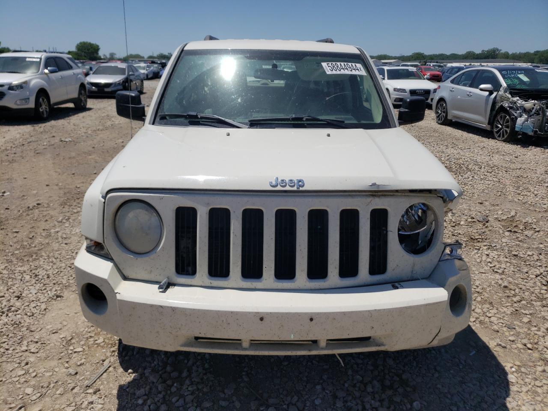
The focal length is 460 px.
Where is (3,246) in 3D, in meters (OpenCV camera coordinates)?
(-2.79, 0.43, 4.70)

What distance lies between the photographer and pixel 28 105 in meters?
12.0

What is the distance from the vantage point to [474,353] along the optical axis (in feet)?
10.4

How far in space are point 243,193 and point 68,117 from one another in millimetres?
12710

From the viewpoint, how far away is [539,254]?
15.5 ft

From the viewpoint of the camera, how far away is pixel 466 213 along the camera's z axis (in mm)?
5820

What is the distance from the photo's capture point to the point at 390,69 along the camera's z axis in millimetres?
17703

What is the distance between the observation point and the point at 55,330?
3.33 metres

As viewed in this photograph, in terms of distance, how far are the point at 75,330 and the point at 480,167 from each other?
7.17 metres

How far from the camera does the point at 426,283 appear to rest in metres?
2.48

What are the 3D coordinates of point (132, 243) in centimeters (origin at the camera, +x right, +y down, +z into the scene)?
(-75, 20, 243)

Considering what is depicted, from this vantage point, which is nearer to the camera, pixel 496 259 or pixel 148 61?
pixel 496 259

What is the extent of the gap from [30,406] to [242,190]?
5.77 ft

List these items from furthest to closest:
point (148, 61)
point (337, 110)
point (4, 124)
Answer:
point (148, 61) > point (4, 124) > point (337, 110)

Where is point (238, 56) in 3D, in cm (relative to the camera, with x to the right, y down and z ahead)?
(-30, -124, 381)

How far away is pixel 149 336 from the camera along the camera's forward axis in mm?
2338

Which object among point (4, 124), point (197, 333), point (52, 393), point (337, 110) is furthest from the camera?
point (4, 124)

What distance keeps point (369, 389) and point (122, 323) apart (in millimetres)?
1543

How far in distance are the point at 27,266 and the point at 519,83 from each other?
1081 centimetres

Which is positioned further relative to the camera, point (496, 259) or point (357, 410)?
point (496, 259)

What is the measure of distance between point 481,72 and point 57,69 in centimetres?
1181

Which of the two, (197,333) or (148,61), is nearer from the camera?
(197,333)

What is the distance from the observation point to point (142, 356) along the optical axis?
3068 mm
